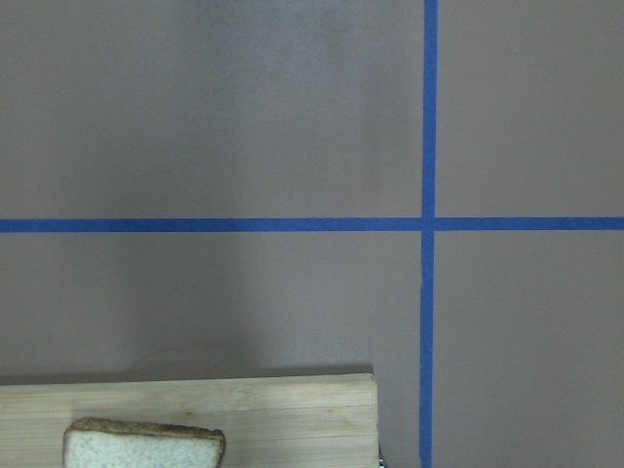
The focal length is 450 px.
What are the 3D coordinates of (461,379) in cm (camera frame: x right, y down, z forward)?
(11.5, 11.5, 35.1)

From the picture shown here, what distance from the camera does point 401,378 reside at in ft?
1.144

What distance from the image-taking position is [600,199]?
0.347m

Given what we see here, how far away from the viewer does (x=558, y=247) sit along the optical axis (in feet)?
1.141

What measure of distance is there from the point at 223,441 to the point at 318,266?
0.141 meters

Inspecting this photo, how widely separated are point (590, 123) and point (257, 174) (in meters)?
0.256

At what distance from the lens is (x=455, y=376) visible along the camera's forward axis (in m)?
0.350

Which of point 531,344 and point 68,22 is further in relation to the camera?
point 531,344

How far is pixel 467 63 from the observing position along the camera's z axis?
0.338 m

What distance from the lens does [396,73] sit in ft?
1.102

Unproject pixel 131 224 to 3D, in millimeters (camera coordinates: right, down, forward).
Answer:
(-135, -6, 334)

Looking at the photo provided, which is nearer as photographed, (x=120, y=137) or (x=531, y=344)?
(x=120, y=137)

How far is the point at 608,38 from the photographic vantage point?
341 mm

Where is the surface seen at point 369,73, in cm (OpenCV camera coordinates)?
(4.1, -11.8, 33.5)

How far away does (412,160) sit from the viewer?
340 millimetres

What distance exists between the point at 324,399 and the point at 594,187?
0.261 m

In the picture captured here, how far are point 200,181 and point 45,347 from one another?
17.0 cm

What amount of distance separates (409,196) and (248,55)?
0.159 metres

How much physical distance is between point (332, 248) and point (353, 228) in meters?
0.021

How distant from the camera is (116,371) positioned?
0.340 meters
